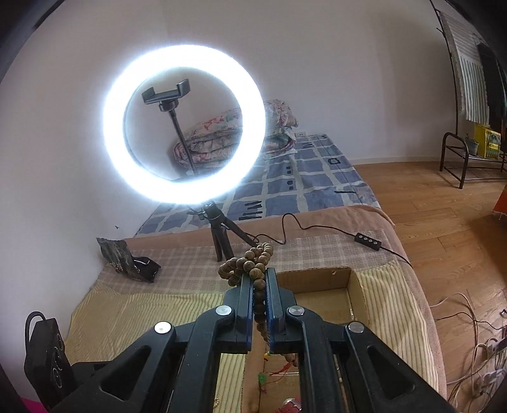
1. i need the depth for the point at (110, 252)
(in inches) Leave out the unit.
19.3
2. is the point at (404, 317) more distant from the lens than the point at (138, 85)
yes
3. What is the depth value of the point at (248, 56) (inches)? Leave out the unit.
42.6
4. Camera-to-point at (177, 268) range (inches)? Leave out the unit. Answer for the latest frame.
20.0
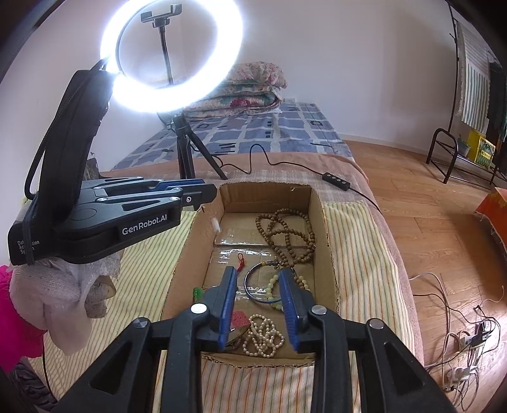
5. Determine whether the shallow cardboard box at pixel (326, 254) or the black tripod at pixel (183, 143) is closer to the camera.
shallow cardboard box
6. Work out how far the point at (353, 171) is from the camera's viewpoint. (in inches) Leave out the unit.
18.5
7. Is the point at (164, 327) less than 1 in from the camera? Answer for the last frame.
no
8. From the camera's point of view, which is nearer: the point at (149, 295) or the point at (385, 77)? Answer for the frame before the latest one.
point at (149, 295)
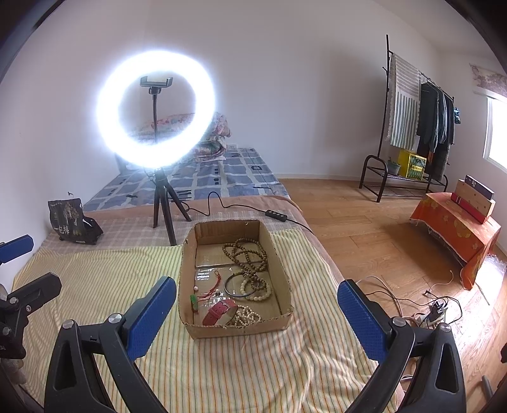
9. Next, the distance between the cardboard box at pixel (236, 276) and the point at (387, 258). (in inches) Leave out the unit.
37.7
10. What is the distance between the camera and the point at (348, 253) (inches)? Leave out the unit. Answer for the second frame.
10.8
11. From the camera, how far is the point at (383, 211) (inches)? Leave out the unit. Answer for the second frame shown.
32.1
